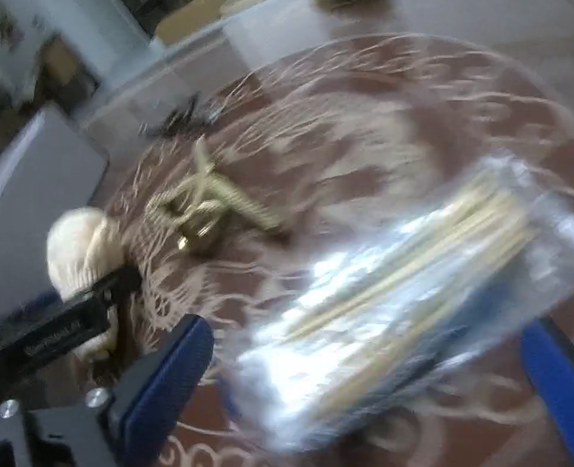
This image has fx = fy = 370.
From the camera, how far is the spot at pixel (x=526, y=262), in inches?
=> About 4.7 inches.
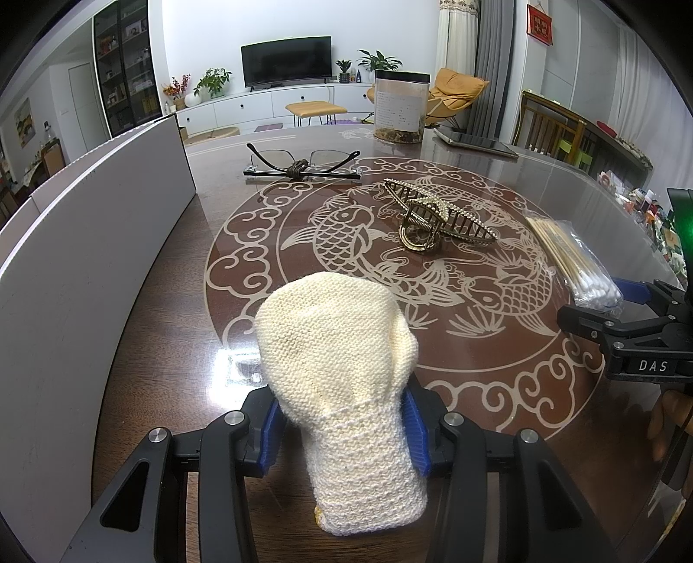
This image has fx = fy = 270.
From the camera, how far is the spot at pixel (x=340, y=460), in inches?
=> About 2.9 inches.
